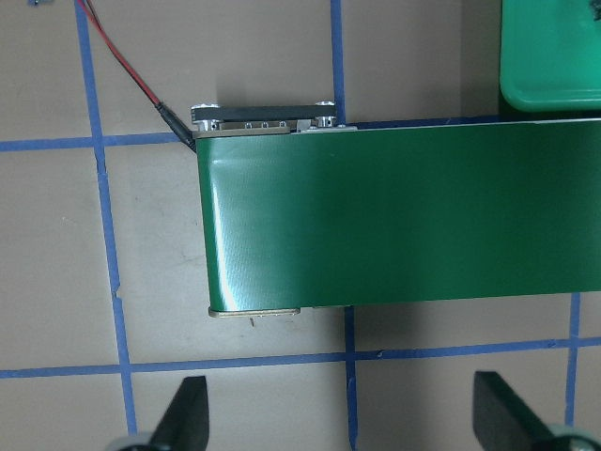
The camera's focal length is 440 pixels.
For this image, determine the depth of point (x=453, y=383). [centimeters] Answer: Estimated at 47.0 cm.
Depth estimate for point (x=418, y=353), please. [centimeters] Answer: Roughly 46.3 cm.
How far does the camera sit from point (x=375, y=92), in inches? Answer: 16.5 in, roughly.
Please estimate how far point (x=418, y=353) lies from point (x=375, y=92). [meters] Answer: I get 0.273 m.
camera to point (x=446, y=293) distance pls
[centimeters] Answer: Maybe 37.7 cm.
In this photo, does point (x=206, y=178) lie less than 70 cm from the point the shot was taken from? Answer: yes
